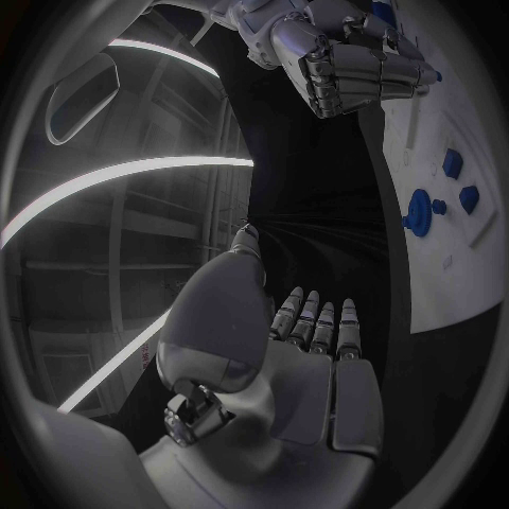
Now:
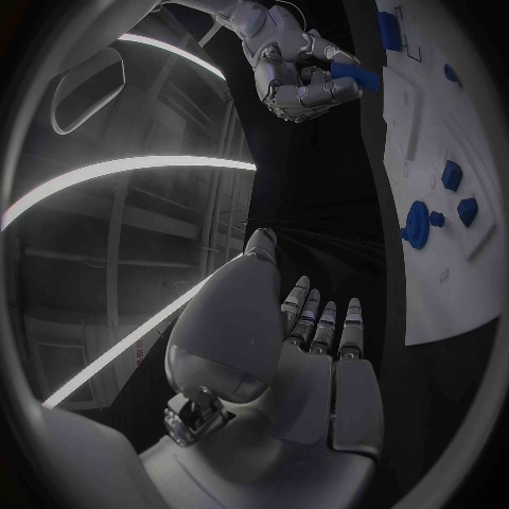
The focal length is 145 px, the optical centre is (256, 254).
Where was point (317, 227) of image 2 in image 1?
[318, 219]
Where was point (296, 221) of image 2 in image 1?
[296, 214]
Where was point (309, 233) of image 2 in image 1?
[309, 226]
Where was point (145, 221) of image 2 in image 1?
[145, 224]
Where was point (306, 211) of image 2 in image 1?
[306, 204]
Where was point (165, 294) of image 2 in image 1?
[168, 296]
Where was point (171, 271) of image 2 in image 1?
[173, 273]
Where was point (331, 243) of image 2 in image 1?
[332, 234]
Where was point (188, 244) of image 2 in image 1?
[188, 244]
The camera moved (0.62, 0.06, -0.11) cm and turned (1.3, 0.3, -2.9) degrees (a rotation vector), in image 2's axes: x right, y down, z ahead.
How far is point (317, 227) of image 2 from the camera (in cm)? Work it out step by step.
Same point in image 1: (318, 219)
Lens distortion: small
With the camera's turn undone = (318, 219) rotated by (-1.3, -0.3, 2.9) degrees = (318, 226)
Parallax in x = 318 - 317 = 1 px, too small to triangulate
Estimated depth: about 110.4 cm
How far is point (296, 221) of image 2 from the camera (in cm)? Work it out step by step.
Same point in image 1: (296, 214)
Lens distortion: too large to triangulate
Estimated depth: about 124.1 cm
